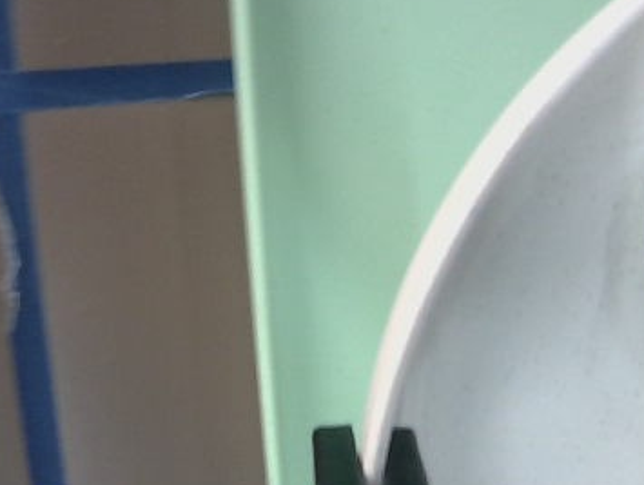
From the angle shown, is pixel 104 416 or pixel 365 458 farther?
pixel 104 416

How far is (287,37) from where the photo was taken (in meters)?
0.237

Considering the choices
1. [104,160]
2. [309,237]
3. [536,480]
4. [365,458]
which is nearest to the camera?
[365,458]

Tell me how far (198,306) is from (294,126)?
0.191 feet

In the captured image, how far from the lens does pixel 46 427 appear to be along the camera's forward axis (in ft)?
0.758

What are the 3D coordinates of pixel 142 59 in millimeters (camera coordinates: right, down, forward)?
(-47, -48, 224)

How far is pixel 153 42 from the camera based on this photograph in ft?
0.737

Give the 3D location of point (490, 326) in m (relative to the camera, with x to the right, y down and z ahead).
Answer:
(0.033, 0.017, 0.168)

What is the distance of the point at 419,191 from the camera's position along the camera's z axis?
0.856 feet

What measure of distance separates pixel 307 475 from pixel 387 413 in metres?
0.120

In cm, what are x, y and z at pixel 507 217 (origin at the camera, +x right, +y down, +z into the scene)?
(3.5, -0.5, 16.1)

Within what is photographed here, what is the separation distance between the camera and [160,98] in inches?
8.96

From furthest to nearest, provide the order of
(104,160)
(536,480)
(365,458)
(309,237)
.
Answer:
(309,237) > (104,160) > (536,480) > (365,458)

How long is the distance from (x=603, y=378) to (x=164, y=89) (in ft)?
0.433

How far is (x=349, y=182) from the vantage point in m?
0.252

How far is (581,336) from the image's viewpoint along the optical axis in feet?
0.591

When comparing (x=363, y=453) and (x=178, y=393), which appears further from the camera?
(x=178, y=393)

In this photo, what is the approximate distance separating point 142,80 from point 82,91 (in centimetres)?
1.6

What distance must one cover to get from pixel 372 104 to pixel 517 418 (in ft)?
0.355

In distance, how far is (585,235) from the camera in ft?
0.565

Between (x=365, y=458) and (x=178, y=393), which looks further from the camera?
(x=178, y=393)

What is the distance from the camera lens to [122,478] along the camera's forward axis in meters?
0.242

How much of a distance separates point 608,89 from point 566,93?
1.0cm
